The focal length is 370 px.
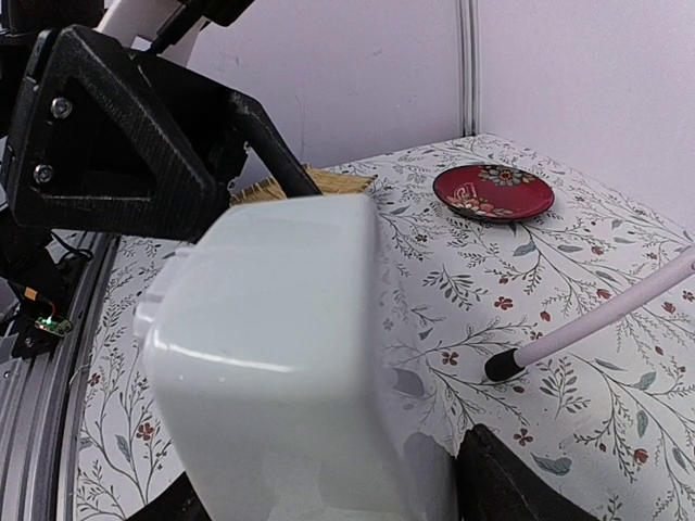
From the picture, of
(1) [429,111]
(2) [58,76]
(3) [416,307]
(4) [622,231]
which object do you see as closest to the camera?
(2) [58,76]

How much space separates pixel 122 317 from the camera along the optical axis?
0.344 metres

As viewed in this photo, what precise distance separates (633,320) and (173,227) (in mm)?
350

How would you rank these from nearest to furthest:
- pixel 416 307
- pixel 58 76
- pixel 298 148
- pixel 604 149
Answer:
pixel 58 76 < pixel 416 307 < pixel 604 149 < pixel 298 148

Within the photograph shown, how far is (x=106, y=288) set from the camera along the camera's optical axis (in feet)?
1.284

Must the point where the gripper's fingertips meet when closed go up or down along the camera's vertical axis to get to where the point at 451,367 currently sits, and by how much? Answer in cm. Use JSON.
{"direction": "down", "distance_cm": 2.8}

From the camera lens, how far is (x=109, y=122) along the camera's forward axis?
96mm

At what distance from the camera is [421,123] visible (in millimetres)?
696

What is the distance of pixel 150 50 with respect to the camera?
0.124 metres

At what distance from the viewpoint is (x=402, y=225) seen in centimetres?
42.9

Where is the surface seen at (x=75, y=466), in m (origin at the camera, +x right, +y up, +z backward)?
(-0.213, -0.162, -0.201)

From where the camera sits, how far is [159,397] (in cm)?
3.7

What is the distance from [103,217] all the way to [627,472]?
0.293 metres

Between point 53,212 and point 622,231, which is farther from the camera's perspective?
point 622,231

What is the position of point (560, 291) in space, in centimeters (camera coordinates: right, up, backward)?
(19.7, -3.1, -30.5)

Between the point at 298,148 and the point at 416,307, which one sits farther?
the point at 298,148

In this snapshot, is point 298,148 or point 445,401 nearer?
point 445,401

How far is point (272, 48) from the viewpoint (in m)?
0.524

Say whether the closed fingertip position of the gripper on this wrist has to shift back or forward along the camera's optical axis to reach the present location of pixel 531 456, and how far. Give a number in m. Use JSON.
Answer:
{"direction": "forward", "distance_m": 0.096}

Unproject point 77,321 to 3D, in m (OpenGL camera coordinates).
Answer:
(-0.311, -0.073, -0.341)

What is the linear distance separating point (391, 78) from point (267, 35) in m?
0.240

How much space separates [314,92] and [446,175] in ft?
0.913

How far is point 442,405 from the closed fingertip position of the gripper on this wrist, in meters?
0.160

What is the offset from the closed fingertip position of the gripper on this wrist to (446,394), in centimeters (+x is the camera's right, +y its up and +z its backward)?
(6.7, -4.3, -14.7)

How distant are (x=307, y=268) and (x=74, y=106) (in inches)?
3.86

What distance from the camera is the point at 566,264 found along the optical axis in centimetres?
33.4

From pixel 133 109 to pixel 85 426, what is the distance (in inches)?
11.33
